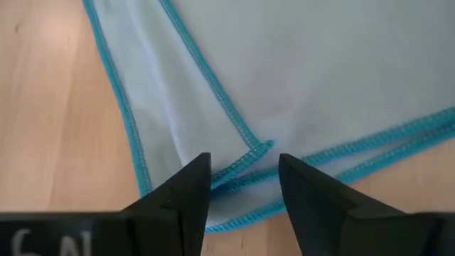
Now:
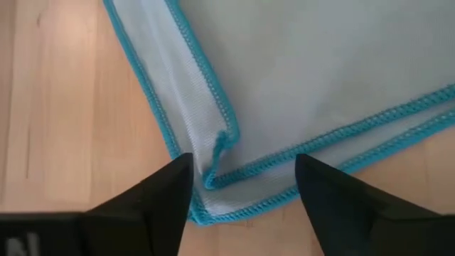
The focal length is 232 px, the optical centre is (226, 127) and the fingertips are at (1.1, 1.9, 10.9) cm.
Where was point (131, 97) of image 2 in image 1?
[104, 111]
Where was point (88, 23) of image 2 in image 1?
[70, 35]
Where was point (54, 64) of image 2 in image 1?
[28, 70]
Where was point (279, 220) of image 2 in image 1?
[240, 242]
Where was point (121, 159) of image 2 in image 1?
[87, 175]
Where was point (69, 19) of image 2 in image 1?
[49, 29]
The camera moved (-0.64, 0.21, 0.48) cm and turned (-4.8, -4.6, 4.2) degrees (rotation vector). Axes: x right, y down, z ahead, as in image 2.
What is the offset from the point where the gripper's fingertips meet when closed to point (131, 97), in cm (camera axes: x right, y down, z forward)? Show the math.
Same point in image 1: (104, 111)
Lens distortion: small
Without the rotation = (104, 111) rotated by (4.8, 4.6, -4.2) degrees = (125, 100)
Disparity in x = 125 - 131 = -6 px, too small to triangulate
Depth ≈ 15.0 cm
Right of the camera = (x - centre x) × depth / focal length = (131 - 226) × 15.0 / 232 = -6.1 cm
Down from the camera = (y - centre y) × depth / focal length = (97 - 127) × 15.0 / 232 = -1.9 cm
From the fingertips = (right, down, depth) - fingertips = (-6.1, -1.9, 15.0) - (1.1, 1.9, 10.9) = (-7.2, -3.8, 4.1) cm
Is that point where the fingertips would close? no
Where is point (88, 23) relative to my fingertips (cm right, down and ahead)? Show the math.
Same point in image 1: (70, 35)
Lens distortion: small
Without the rotation = (70, 35) rotated by (4.8, 4.6, -4.2) degrees = (84, 28)
Disparity in y = 28 - 23 = 5 px, too small to triangulate
Depth ≈ 16.9 cm
Right of the camera ≈ -10.2 cm
Down from the camera ≈ -7.7 cm
From the fingertips = (right, down, depth) - fingertips = (-10.2, -7.7, 16.9) - (1.1, 1.9, 10.9) = (-11.3, -9.6, 6.0) cm
Is that point where the fingertips would close? no
